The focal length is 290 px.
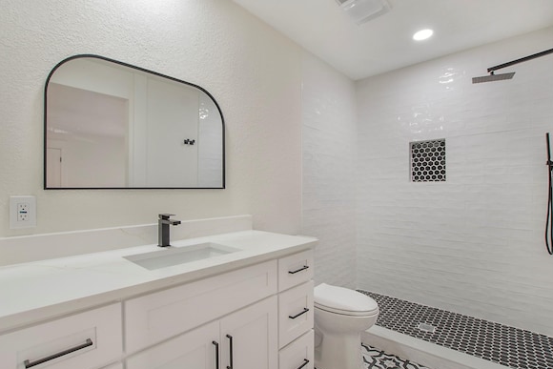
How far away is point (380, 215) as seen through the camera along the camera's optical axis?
124 inches

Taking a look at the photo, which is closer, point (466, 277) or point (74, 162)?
point (74, 162)

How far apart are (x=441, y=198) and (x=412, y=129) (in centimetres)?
73

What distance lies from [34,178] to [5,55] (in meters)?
0.48

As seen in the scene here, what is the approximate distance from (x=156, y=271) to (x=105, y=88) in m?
0.94

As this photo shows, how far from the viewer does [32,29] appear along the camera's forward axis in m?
1.19

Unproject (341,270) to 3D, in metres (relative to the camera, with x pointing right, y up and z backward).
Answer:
(0.67, -0.88, -3.01)

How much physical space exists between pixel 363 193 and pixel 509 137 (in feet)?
4.42

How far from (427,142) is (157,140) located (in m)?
2.48

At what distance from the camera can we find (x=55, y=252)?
3.96 ft

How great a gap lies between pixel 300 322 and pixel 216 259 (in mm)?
668

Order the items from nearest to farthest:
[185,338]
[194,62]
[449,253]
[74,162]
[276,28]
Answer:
[185,338] → [74,162] → [194,62] → [276,28] → [449,253]

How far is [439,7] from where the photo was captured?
2.05 m

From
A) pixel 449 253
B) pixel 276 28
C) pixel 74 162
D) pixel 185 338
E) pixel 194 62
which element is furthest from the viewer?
pixel 449 253

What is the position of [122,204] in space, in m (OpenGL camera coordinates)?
(-0.76, -0.10, -1.44)

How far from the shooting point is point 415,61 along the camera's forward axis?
2.86 metres

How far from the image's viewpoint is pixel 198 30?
1.78 meters

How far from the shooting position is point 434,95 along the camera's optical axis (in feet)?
9.21

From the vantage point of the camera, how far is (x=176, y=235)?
161 cm

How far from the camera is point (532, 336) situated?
2.26 m

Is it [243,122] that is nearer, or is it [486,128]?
[243,122]

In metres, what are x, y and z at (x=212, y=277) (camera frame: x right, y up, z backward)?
(-0.24, -0.35, -1.11)

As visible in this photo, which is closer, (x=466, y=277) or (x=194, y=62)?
(x=194, y=62)
